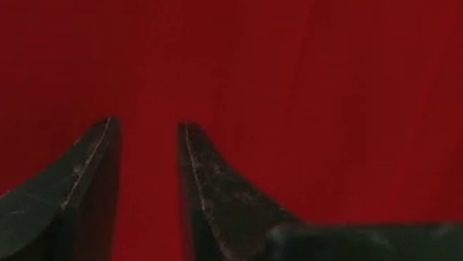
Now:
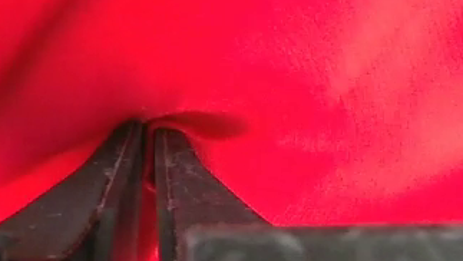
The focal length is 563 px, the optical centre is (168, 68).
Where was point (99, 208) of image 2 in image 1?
on the gripper
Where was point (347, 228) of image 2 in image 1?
on the gripper
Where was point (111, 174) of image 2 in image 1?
on the gripper
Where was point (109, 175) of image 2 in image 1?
on the gripper
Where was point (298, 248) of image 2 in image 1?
on the gripper
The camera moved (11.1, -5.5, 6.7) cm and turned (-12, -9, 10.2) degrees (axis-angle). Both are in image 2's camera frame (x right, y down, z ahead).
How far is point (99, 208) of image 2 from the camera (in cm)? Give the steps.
In image 1: it moves with the camera, so can't triangulate
Depth by eye: about 8.8 cm
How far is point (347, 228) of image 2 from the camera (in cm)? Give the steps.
In image 1: it moves with the camera, so can't triangulate
Depth by eye: about 3.4 cm
